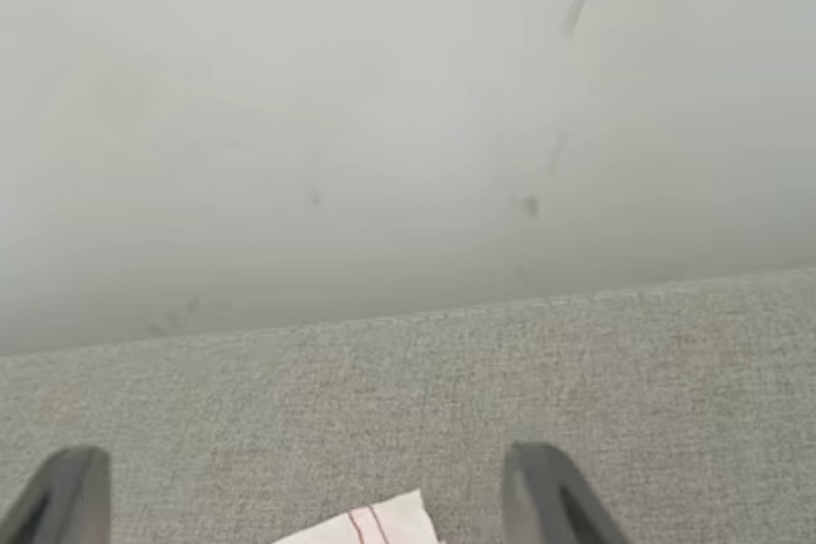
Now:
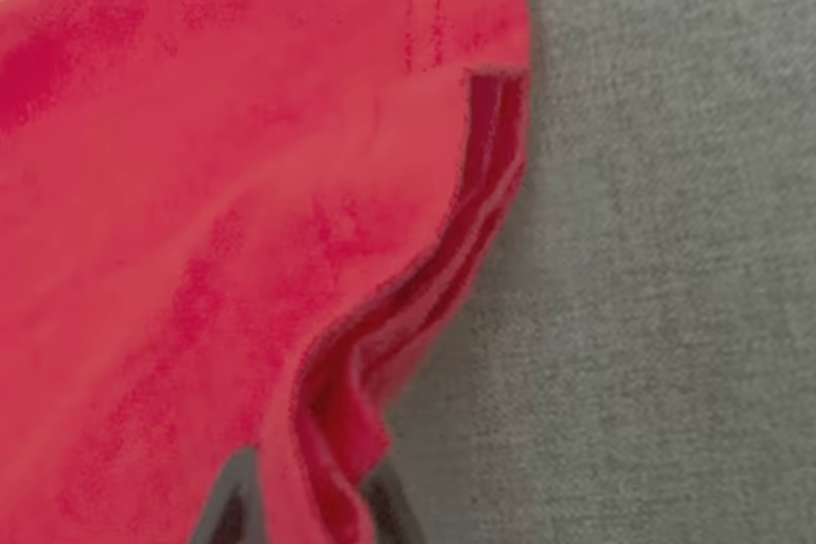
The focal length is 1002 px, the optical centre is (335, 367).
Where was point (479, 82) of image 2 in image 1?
moved
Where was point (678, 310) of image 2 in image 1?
out of view
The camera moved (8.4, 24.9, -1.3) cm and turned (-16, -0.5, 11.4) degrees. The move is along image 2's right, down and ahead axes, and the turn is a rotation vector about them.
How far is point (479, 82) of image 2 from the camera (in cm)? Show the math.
Match in image 1: it moved, so can't triangulate
Estimated depth ~ 14.0 cm
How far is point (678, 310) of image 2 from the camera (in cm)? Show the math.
Match in image 1: out of view, so can't triangulate
Estimated depth ~ 12.9 cm
